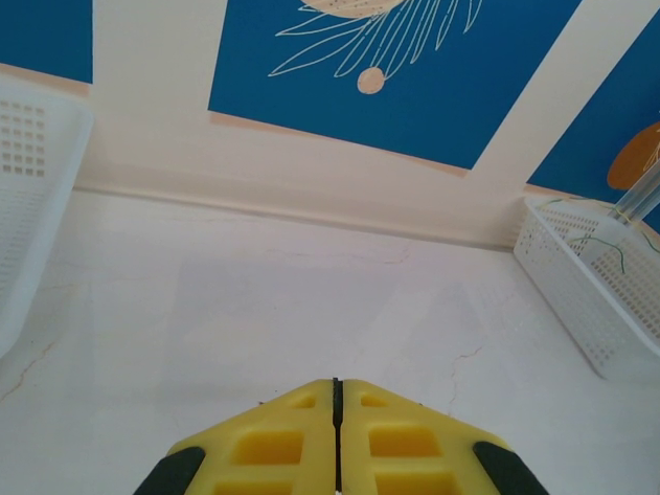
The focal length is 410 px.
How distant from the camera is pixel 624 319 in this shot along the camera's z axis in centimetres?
52.9

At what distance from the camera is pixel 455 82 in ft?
1.807

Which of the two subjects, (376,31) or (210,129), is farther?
(210,129)

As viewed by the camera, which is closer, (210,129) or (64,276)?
(64,276)

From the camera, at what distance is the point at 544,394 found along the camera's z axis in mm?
521

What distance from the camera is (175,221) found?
520 millimetres

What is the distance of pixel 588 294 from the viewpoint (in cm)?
59.2

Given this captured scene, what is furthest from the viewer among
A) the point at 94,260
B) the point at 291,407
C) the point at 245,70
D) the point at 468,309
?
the point at 468,309

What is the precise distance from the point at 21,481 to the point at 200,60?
0.417 m

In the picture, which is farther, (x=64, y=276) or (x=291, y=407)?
(x=64, y=276)

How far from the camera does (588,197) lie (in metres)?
0.780

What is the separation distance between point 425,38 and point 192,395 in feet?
1.559

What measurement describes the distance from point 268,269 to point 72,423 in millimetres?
258

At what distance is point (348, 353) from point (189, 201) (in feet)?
1.003

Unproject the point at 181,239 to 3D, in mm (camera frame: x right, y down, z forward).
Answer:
(-181, -10, 500)

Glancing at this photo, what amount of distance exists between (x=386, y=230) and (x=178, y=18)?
433 mm

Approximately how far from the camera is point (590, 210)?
79.3 cm

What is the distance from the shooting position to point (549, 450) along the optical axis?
456 mm

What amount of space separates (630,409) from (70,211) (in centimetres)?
76.3

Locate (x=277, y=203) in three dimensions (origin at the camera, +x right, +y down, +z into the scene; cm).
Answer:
(-7.9, -6.6, 61.9)

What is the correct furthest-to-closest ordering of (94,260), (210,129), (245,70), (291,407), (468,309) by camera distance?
(468,309) > (210,129) > (245,70) > (94,260) > (291,407)

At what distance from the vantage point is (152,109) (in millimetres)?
484

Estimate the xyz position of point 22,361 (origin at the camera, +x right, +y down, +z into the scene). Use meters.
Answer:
(-0.252, 0.093, 0.334)
